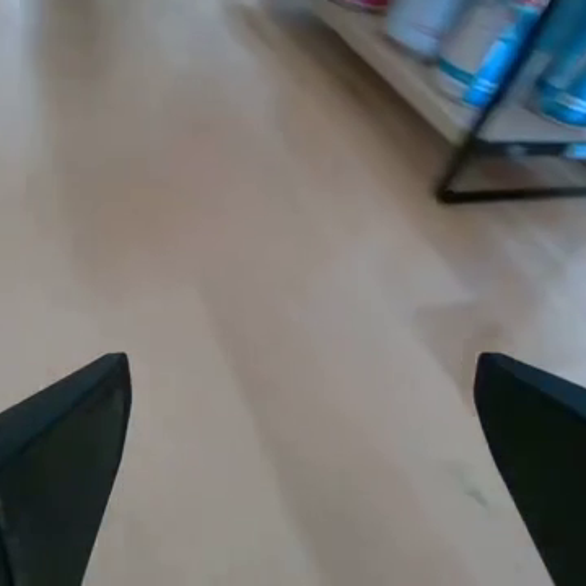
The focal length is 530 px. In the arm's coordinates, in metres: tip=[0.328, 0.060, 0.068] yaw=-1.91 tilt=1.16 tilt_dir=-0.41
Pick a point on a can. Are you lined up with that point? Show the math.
Can: at (479, 49)
Going straight down, the gripper lands at: (241, 533)
Gap right in the picture ≈ 0.120 m
Gap up in the picture ≈ 0.250 m
Picture right, in the arm's axes = (cos(yaw), sin(yaw)) = (cos(-1.91), sin(-1.91)) = (-0.333, -0.943)
Picture up, in the arm's axes = (-sin(yaw), cos(yaw)) = (0.943, -0.333)
Move = gap right × picture right + gap up × picture up = 0.120 × (-0.333, -0.943) + 0.250 × (0.943, -0.333) = (0.196, -0.196) m
Goal = tip + move = (0.328, 0.060) + (0.196, -0.196) = (0.524, -0.136) m
Distance to move = √(0.196² + (-0.196)²) = 0.277 m
Lined up (within 0.02 m)? 0.277 ≥ 0.02, so no
